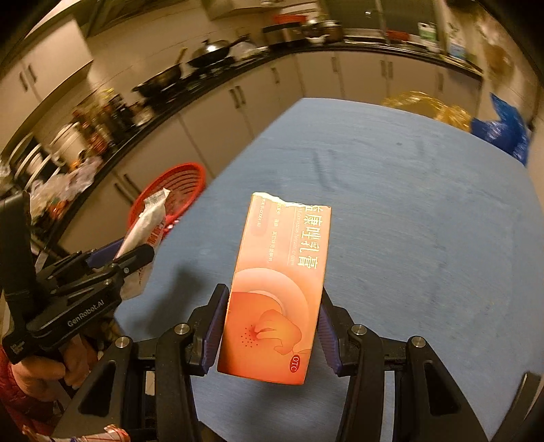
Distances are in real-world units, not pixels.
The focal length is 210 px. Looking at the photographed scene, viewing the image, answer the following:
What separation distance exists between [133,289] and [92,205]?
29.70 inches

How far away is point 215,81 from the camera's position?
850 mm

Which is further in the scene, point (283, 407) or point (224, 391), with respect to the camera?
point (224, 391)

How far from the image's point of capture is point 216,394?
17.2 cm

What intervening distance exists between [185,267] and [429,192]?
381 millimetres

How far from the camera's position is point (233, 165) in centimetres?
38.9

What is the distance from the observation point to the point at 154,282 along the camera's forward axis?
27.9 cm

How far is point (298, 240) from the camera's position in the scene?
10.5cm

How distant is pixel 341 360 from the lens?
0.204ft

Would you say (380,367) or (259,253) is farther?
(259,253)

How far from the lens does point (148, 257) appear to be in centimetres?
17.2

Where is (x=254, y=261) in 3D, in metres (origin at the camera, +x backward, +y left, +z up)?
(-0.105, 0.007, -0.014)

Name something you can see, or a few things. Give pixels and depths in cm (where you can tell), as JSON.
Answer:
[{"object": "blue plastic bag", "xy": [503, 129]}, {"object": "crinkled yellow bag", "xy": [425, 105], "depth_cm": 61.7}]

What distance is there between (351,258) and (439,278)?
116 mm

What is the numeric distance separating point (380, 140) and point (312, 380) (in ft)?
1.326

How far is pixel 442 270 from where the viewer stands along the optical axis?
180 mm

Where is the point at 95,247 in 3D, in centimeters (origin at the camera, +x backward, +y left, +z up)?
(-67.6, 74.8, -5.4)

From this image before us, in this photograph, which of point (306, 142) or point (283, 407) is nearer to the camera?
point (283, 407)
